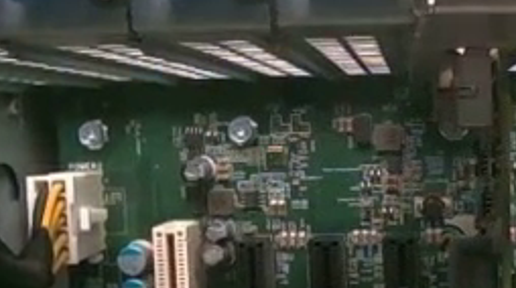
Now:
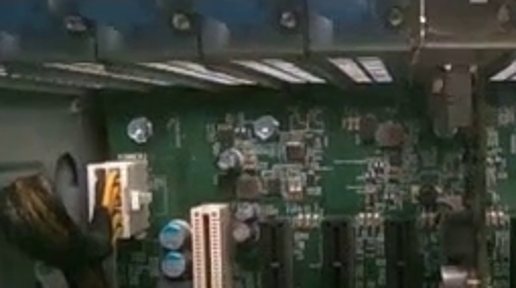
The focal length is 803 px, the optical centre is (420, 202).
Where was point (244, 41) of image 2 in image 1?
[190, 15]
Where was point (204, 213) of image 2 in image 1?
[168, 233]
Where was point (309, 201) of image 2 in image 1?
[294, 217]
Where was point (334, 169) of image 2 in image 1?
[322, 178]
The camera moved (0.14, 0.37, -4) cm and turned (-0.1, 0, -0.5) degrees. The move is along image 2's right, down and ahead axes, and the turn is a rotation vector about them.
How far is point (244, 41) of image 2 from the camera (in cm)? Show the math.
Match in image 1: (190, 15)
Lens distortion: small
Corrected for the turn = (190, 15) rotated by (0.1, 0, 0.5) degrees = (192, 12)
Disparity in x = 192 - 244 = -52 px
Pixels from centre = 192 - 420 = -228 px
Depth = (focal length * move right - pixels from centre * move ahead) / disparity = (803 * 0.14 - (-228) * (-4)) / (-52) = (112.42 - 912) / (-52) = -799.58 / (-52) = 15.4 cm
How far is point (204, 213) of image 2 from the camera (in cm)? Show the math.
Match in image 1: (168, 233)
Lens distortion: small
Corrected for the turn = (168, 233) rotated by (0.1, 0, 0.5) degrees = (168, 229)
Disparity in x = 168 - 204 = -36 px
Pixels from centre = 168 - 420 = -252 px
Depth = (focal length * move right - pixels from centre * move ahead) / disparity = (803 * 0.14 - (-252) * (-4)) / (-36) = (112.42 - 1008) / (-36) = -895.58 / (-36) = 24.9 cm
